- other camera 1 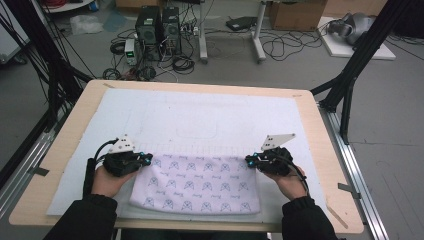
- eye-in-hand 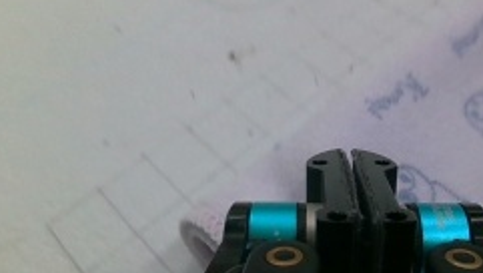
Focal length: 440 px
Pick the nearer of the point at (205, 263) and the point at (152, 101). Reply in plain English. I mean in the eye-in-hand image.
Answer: The point at (205, 263).
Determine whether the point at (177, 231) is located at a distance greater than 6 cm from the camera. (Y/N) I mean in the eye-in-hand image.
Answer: Y
